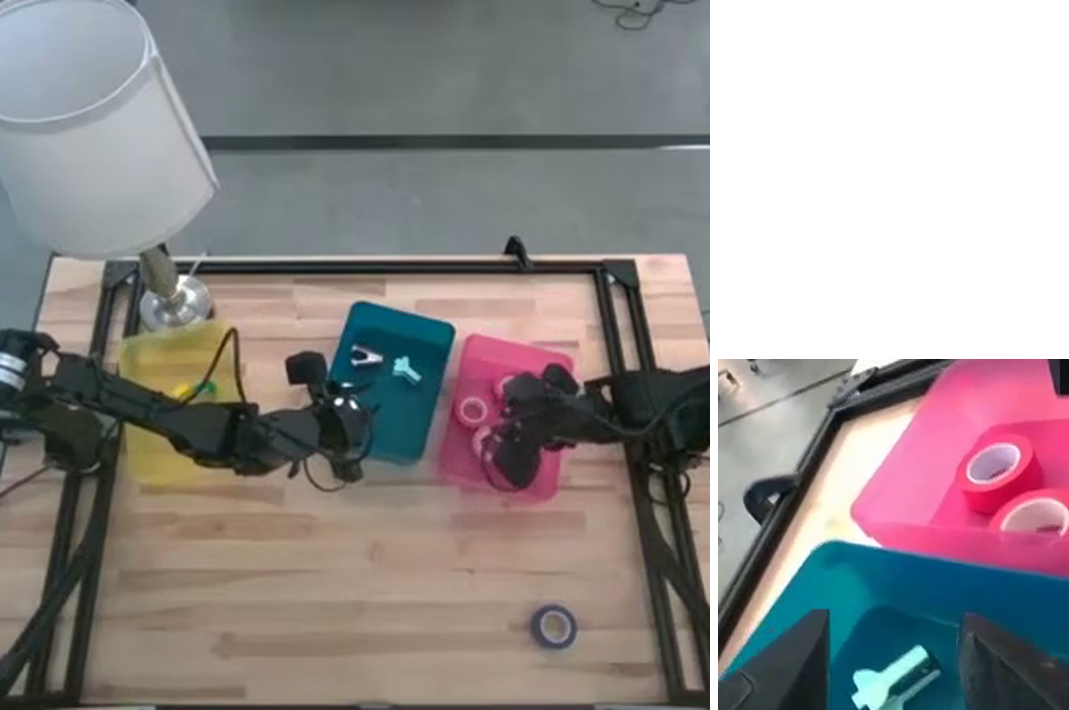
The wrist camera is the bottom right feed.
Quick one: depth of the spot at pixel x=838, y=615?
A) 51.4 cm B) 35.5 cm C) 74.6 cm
B

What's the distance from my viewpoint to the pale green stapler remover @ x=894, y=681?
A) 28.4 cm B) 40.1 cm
A

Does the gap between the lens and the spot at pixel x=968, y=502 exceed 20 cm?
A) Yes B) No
A

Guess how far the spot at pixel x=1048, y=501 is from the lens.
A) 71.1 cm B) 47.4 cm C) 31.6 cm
C

